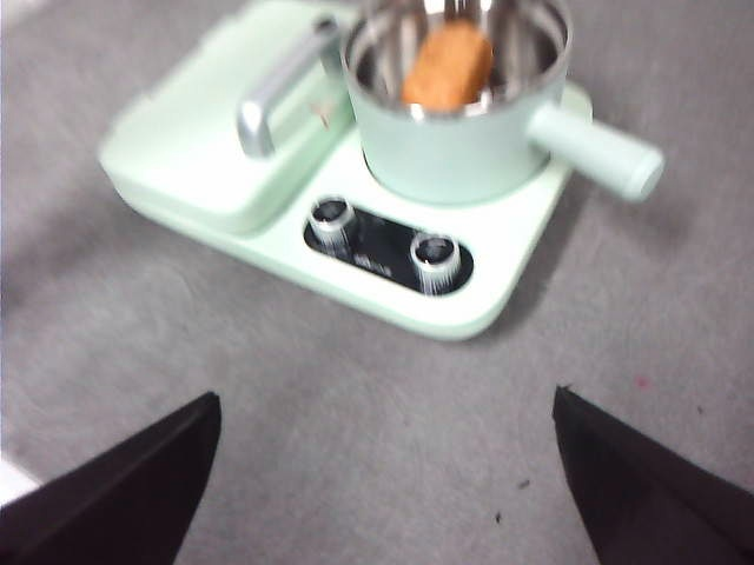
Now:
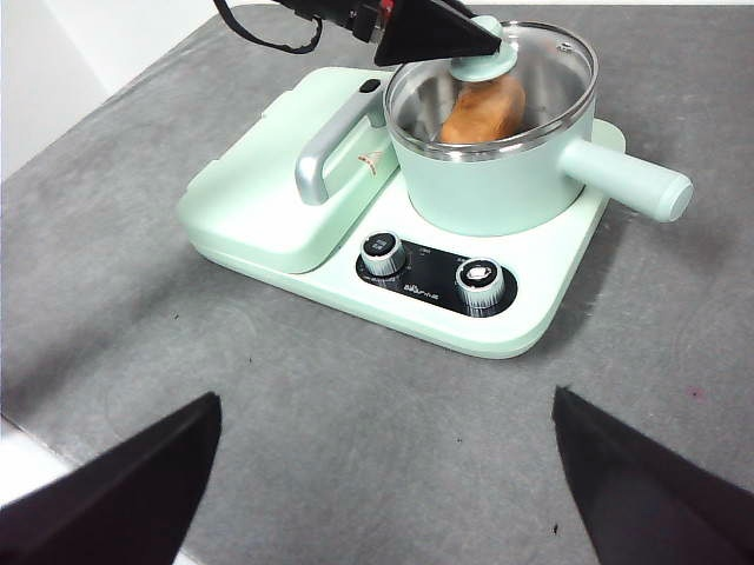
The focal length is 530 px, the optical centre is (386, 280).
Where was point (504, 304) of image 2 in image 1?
[459, 284]
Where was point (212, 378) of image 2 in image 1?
[142, 346]
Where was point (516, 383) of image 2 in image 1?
[466, 364]
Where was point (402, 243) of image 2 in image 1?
[354, 211]
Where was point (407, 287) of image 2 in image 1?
[357, 260]
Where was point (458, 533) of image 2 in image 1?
[400, 520]
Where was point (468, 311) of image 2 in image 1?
[421, 290]
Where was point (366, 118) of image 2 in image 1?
[320, 63]
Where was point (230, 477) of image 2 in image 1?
hidden
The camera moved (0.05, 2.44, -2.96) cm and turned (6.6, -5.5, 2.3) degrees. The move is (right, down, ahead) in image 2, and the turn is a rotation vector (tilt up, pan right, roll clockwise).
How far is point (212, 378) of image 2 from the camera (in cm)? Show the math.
Same point in image 1: (142, 346)
Lens distortion: small
Corrected for the turn = (142, 346) rotated by (-6.6, 5.5, -2.3) degrees = (201, 414)
Parallax in y = 414 - 378 = 36 px
Pixels from centre = 414 - 280 = 134 px
Depth = (focal length * move down - pixels from centre * move ahead) / parallax = (530 * 2.44 - 134 * (-2.96)) / 36 = (1293.2 - (-396.64)) / 36 = 1689.84 / 36 = 46.9 cm
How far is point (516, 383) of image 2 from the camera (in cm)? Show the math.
Same point in image 1: (466, 364)
Lens distortion: small
Corrected for the turn = (466, 364) rotated by (-6.6, 5.5, -2.3) degrees = (527, 426)
Parallax in y = 426 - 383 = 43 px
Pixels from centre = 426 - 280 = 146 px
Depth = (focal length * move down - pixels from centre * move ahead) / parallax = (530 * 2.44 - 146 * (-2.96)) / 43 = (1293.2 - (-432.16)) / 43 = 1725.36 / 43 = 40.1 cm
